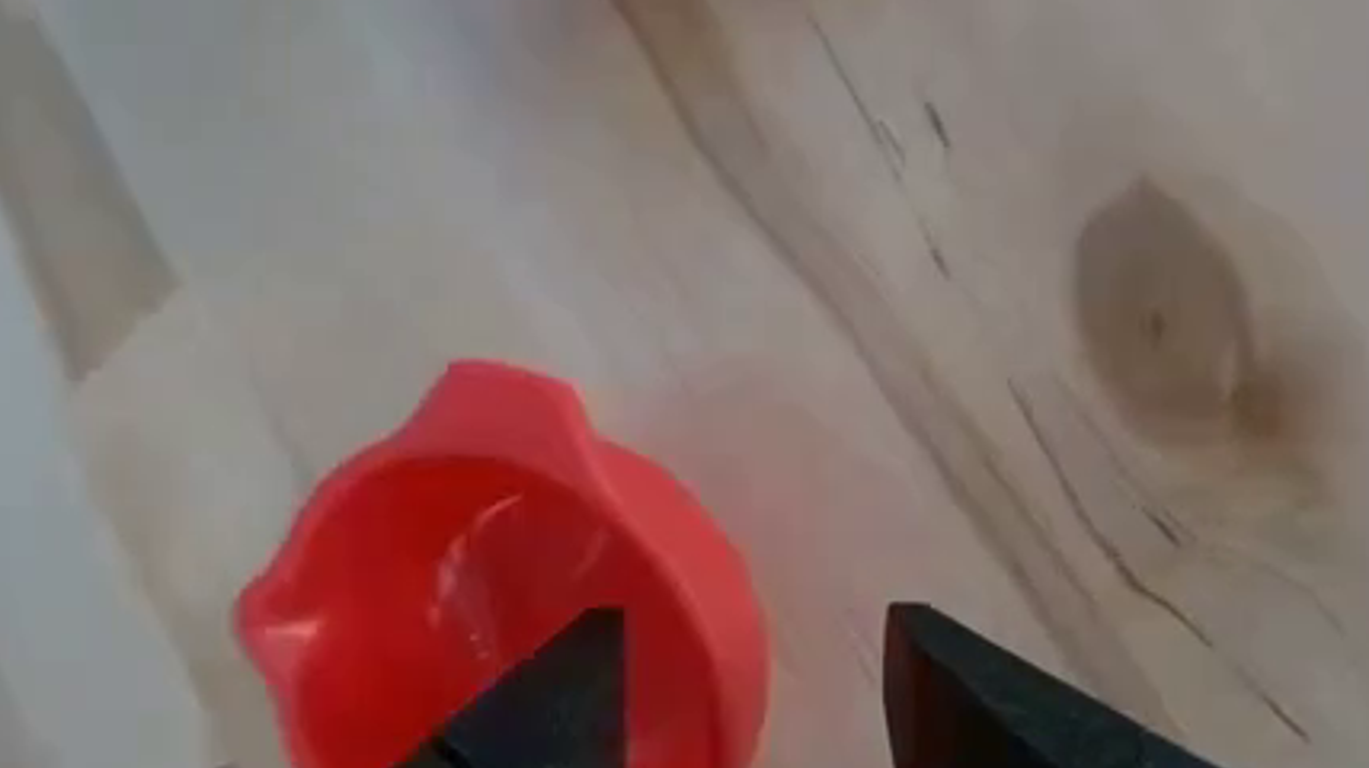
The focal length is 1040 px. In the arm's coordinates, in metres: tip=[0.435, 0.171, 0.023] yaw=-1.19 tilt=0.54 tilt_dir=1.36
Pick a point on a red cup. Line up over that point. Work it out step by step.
Red cup: pixel (497, 520)
Spot straight below the gripper: (767, 646)
Error right in the picture ≈ -0.034 m
Error up in the picture ≈ 0.012 m
Picture right, in the arm's axes = (cos(yaw), sin(yaw)) = (cos(-1.19), sin(-1.19)) = (0.372, -0.928)
Picture up, in the arm's axes = (-sin(yaw), cos(yaw)) = (0.928, 0.372)
Move = error right × picture right + error up × picture up = -0.034 × (0.372, -0.928) + 0.012 × (0.928, 0.372) = (-0.002, 0.036) m
New position = tip + move = (0.435, 0.171) + (-0.002, 0.036) = (0.433, 0.207) m
Length of the move = √((-0.002)² + 0.036²) = 0.036 m
Lined up already (within 0.02 m)? 0.036 ≥ 0.02, so no
